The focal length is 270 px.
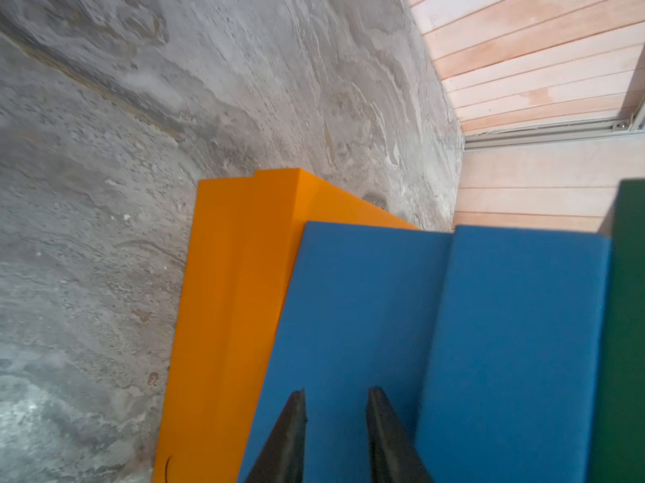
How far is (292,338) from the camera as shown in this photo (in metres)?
0.13

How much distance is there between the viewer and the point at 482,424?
0.08 meters

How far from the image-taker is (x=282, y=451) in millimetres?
66

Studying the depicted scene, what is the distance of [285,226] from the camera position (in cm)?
14.3

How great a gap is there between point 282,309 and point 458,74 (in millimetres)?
684

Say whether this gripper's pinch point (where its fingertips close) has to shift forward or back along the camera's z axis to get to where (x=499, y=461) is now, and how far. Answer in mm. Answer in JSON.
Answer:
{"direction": "back", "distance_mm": 21}

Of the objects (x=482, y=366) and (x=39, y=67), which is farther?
(x=39, y=67)

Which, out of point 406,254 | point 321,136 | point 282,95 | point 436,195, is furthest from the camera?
point 436,195

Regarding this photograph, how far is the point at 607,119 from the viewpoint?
627 millimetres

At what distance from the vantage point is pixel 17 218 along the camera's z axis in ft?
0.51

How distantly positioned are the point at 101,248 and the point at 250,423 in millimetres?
139

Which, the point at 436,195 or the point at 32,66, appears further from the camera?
the point at 436,195

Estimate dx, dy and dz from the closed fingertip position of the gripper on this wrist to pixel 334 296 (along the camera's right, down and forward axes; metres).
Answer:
(0.000, -0.028, 0.029)

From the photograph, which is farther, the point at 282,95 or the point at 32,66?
the point at 282,95

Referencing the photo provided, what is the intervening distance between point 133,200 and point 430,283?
0.19m

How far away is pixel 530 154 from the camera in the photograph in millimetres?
740

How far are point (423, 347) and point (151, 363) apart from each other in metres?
0.20

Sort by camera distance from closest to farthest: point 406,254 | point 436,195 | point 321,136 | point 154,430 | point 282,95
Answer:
point 406,254 → point 154,430 → point 282,95 → point 321,136 → point 436,195

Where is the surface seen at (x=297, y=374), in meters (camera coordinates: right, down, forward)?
(-0.011, 0.057, 0.125)

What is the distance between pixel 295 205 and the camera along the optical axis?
0.14 meters

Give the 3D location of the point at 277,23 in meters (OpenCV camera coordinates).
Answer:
(-0.041, -0.192, 0.261)

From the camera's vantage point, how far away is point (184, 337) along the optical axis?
207 millimetres

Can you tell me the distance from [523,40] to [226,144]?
602 mm

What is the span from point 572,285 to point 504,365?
0.03 metres

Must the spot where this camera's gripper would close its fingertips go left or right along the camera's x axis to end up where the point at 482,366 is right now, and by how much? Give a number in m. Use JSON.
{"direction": "right", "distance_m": 0.044}

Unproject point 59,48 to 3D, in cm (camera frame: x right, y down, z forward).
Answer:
(-14.4, -10.0, 16.0)

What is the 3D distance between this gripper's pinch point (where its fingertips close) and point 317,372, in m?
0.03
